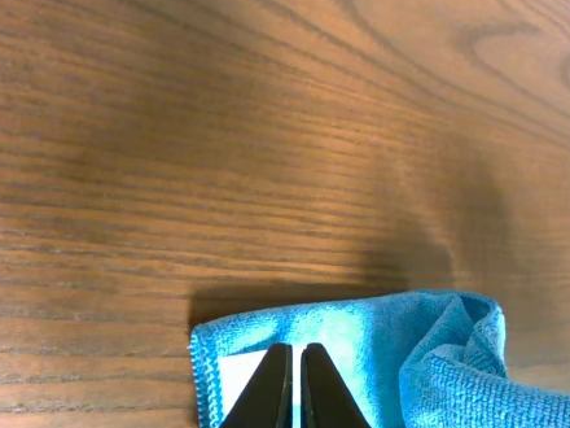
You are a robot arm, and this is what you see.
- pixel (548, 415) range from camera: 0.129 m
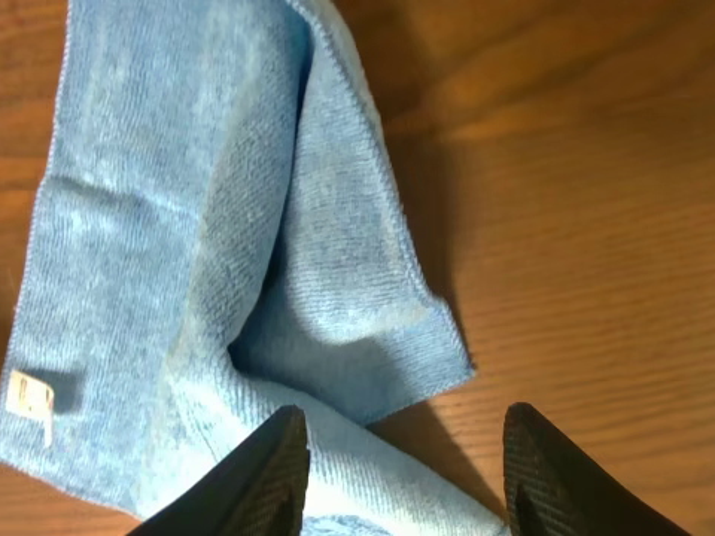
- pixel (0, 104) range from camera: 0.230 m
